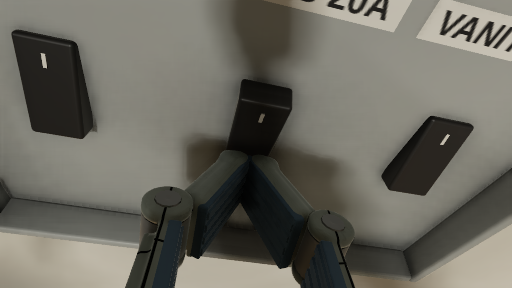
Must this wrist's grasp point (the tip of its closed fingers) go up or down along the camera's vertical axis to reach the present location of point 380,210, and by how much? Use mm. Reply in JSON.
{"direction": "down", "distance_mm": 21}

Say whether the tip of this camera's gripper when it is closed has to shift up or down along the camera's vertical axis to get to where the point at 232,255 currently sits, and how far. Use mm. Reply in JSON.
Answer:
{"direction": "down", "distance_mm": 48}

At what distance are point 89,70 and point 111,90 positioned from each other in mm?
10

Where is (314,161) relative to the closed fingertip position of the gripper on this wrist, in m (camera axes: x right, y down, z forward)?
(0.033, -0.009, 0.018)

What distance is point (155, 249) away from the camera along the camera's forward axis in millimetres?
73

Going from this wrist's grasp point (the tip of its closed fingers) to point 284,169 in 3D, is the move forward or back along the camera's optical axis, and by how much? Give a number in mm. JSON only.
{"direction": "forward", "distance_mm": 23}

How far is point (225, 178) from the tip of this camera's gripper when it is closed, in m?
0.021

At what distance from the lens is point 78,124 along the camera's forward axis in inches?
4.64

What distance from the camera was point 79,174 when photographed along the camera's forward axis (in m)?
0.156

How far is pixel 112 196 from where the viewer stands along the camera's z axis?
0.169 m

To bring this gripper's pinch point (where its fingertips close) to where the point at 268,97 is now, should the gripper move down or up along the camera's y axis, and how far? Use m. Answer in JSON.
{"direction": "up", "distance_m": 0.034}

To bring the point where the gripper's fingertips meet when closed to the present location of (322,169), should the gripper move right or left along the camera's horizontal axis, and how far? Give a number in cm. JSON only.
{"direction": "right", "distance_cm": 3.8}

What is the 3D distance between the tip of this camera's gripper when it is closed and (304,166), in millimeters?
36

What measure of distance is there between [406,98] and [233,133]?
69 millimetres

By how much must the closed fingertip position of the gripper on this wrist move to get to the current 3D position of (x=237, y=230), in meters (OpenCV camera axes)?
(-0.007, 0.037, 0.062)

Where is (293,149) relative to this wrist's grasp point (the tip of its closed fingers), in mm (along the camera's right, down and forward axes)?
(22, -15, 13)

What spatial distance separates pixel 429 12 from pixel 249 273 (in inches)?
12.65

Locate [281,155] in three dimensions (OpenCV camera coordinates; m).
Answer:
(0.012, 0.005, 0.141)

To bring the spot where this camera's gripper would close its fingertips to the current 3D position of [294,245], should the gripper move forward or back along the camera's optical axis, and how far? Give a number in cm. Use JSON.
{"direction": "back", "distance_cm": 2.6}

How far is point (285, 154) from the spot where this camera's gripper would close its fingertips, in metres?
0.027
